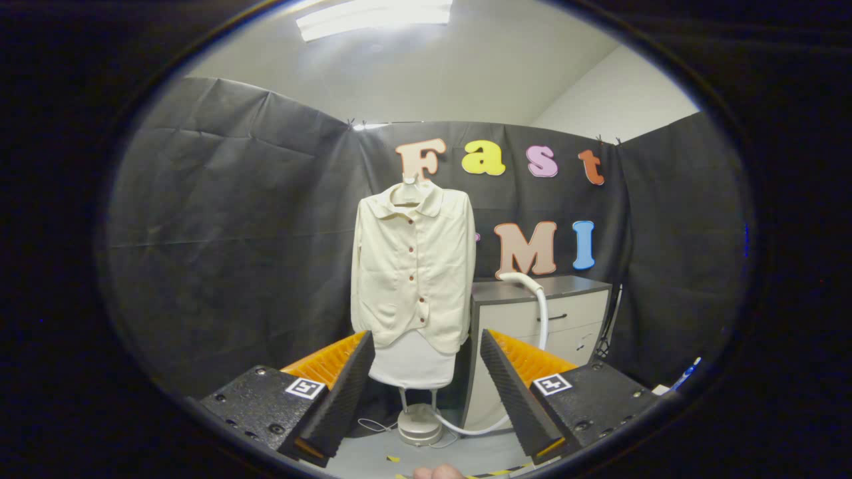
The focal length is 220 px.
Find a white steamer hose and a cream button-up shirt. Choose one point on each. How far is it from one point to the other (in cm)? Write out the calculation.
White steamer hose: pixel (510, 277), depth ≈ 80.1 cm
Cream button-up shirt: pixel (415, 241), depth ≈ 71.1 cm
Gap across the image ≈ 38.8 cm
Depth gap = 80.1 − 71.1 = 9.0 cm
Distance = √(gap across the image² + depth gap²) = √(38.8² + 9.0²) = 39.8 cm
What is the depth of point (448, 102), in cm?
191.5
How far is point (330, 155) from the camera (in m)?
0.869
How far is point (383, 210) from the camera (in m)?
0.726
